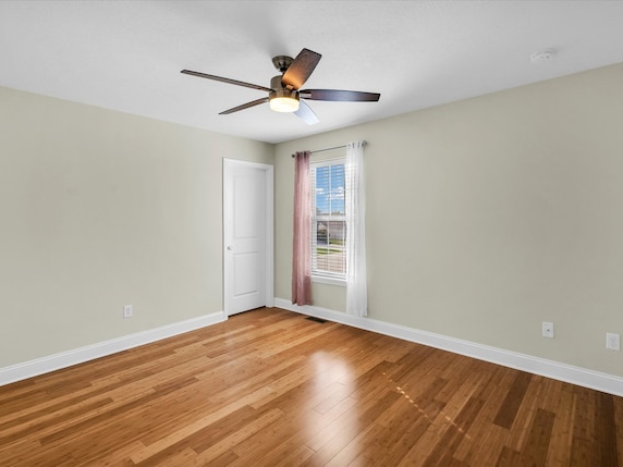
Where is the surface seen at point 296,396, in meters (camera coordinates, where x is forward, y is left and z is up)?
(2.59, 0.11, -1.26)

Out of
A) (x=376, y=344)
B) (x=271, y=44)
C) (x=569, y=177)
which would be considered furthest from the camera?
(x=376, y=344)

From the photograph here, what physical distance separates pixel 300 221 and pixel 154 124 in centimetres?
212

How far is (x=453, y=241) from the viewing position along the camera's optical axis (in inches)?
132

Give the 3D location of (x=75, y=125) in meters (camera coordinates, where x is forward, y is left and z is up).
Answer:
(3.31, 2.27, 1.04)

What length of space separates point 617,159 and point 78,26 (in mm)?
3810

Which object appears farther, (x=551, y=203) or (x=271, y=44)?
(x=551, y=203)

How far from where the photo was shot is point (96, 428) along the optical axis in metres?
2.27

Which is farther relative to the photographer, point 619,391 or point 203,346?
point 203,346

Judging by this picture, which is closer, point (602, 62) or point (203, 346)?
point (602, 62)

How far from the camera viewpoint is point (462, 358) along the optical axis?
3.20 meters

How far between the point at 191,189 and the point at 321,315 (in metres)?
2.37

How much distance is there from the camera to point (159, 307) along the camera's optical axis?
155 inches

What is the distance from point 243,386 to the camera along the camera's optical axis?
276cm

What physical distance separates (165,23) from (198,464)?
256 cm

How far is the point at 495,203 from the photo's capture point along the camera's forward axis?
10.0ft

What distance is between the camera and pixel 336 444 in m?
2.02

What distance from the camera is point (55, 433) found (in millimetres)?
2227

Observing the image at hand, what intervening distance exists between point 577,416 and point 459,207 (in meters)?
1.89

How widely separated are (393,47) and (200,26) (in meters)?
1.25

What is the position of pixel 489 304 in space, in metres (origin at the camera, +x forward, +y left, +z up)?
(3.12, -1.70, -0.67)

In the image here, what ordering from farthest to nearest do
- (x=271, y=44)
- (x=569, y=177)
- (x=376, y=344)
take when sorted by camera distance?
1. (x=376, y=344)
2. (x=569, y=177)
3. (x=271, y=44)

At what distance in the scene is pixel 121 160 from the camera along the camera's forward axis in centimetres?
362
